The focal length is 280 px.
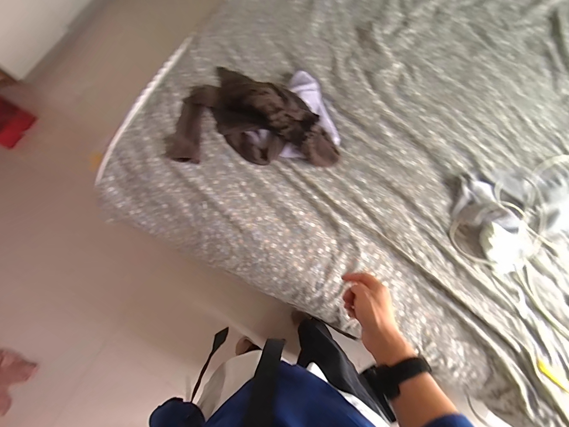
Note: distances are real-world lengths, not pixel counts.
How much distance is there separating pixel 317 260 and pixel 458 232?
40.6 centimetres

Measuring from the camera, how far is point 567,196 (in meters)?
0.760

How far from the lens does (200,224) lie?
0.815 meters

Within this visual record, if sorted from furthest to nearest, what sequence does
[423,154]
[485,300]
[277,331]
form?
[277,331] > [423,154] > [485,300]

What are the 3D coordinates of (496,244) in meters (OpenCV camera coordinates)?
(0.556, 0.081, 0.730)

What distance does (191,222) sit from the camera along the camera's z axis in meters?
0.820

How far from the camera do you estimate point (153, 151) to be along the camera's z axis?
2.839 feet

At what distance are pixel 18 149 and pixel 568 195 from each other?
9.430 ft

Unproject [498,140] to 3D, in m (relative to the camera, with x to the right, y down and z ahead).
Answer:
(0.640, -0.217, 0.832)

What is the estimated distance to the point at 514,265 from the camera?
72.9 centimetres

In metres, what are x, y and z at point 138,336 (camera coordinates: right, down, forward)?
(-0.747, 0.633, 1.430)

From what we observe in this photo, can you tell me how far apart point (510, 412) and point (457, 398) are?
0.607 meters

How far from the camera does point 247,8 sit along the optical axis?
981 mm

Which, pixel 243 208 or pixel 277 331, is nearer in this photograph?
pixel 243 208

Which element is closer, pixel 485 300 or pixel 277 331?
pixel 485 300

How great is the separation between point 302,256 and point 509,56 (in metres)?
0.961

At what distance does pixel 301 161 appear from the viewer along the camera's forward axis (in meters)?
0.850

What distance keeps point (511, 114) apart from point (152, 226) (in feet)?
3.855

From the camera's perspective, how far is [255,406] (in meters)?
0.328

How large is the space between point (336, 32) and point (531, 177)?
750 millimetres

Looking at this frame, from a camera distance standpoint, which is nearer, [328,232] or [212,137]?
[328,232]

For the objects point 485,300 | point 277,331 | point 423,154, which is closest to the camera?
point 485,300

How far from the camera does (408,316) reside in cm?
71.9
